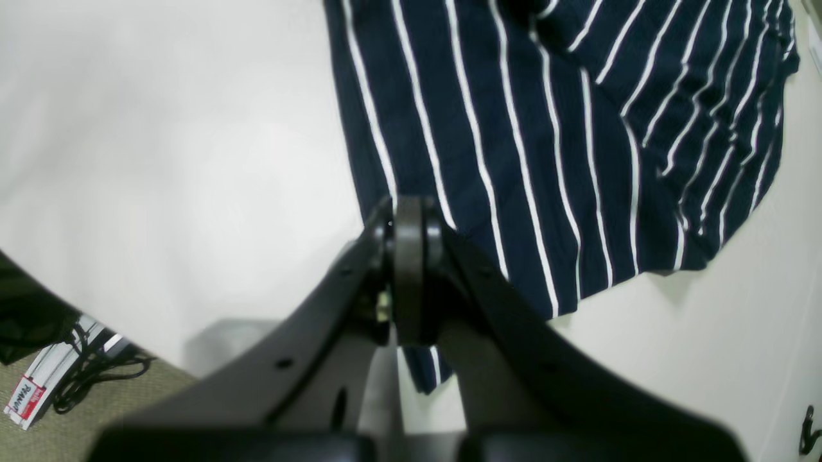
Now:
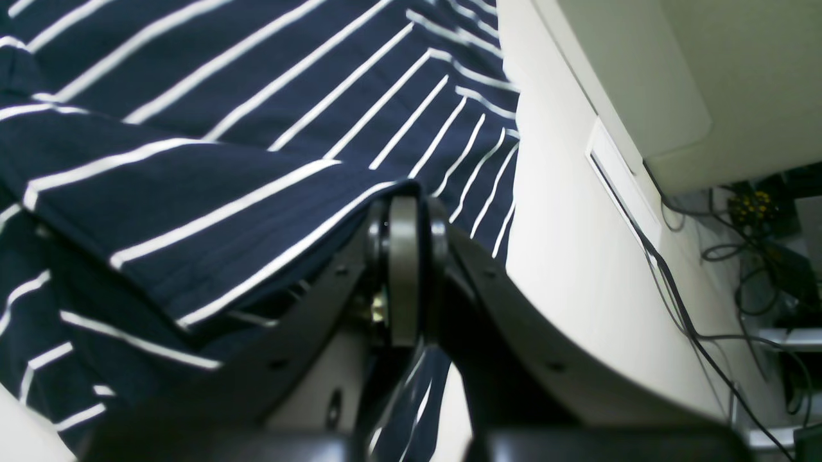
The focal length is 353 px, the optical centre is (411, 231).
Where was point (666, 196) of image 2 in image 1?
out of view
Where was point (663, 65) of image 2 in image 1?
out of view
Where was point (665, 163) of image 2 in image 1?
out of view
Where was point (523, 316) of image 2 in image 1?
on the gripper
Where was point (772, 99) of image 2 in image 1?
out of view
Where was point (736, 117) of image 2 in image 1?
out of view
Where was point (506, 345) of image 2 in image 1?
on the gripper
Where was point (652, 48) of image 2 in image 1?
out of view
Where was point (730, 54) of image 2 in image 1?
out of view
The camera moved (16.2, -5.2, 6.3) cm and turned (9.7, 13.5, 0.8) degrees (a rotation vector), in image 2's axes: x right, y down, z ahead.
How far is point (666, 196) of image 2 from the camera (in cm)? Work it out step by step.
Match in image 1: out of view, so can't triangulate
Estimated depth: about 56.5 cm
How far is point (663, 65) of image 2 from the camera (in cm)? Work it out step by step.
Match in image 1: out of view, so can't triangulate
Estimated depth: about 45.1 cm
